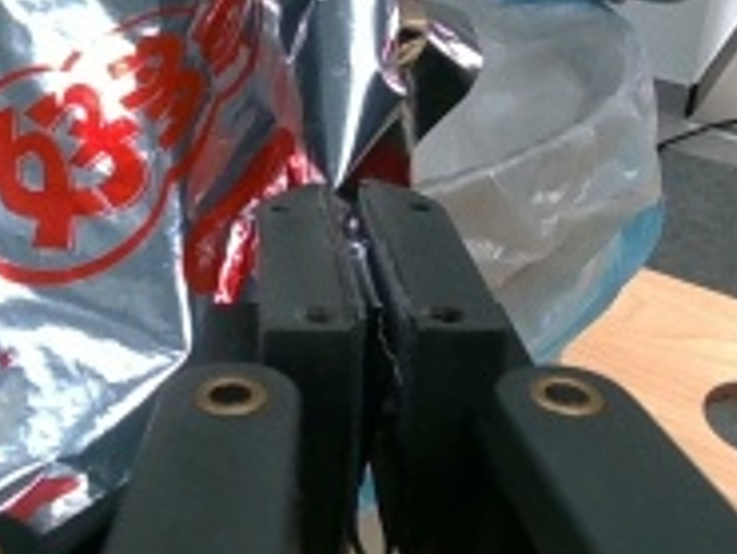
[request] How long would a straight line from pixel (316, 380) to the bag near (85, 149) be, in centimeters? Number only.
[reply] 7.1
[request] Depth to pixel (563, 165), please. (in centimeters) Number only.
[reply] 22.7
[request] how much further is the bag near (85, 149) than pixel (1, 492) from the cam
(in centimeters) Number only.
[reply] 2.8
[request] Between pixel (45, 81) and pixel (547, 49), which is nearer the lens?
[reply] pixel (45, 81)
